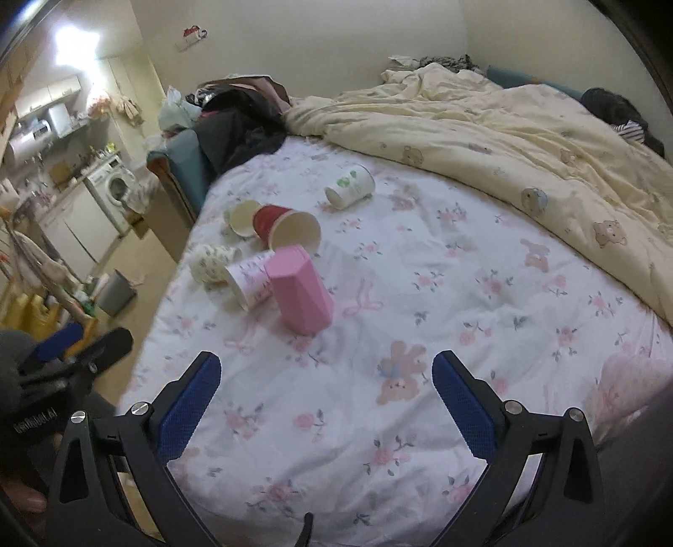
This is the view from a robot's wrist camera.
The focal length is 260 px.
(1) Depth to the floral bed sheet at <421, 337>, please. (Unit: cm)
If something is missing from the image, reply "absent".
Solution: 27.4 centimeters
